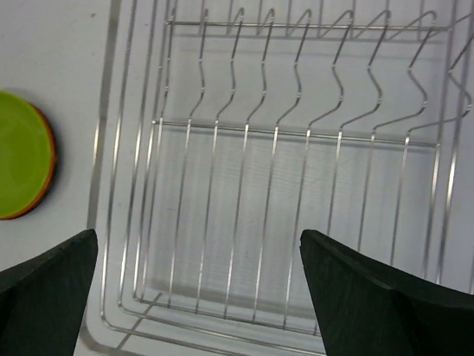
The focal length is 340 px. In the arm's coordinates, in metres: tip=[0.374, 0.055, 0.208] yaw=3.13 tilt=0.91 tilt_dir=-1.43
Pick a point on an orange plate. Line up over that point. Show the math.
Orange plate: pixel (48, 161)
Going straight down, the gripper lands at: (237, 219)
Error right in the picture: about -0.214 m
Error up in the picture: about 0.067 m
Picture right, in the arm's axes = (cos(yaw), sin(yaw)) = (cos(3.13), sin(3.13)) = (-1.000, 0.012)
Picture up, in the arm's axes = (-sin(yaw), cos(yaw)) = (-0.012, -1.000)
Move = error right * picture right + error up * picture up = -0.214 * (-1.000, 0.012) + 0.067 * (-0.012, -1.000) = (0.213, -0.070) m
New position = tip + move = (0.374, 0.055) + (0.213, -0.070) = (0.587, -0.015) m
Length of the move = sqrt(0.213^2 + (-0.070)^2) = 0.224 m
Lined up before moving (within 0.02 m)? 0.224 >= 0.02, so no
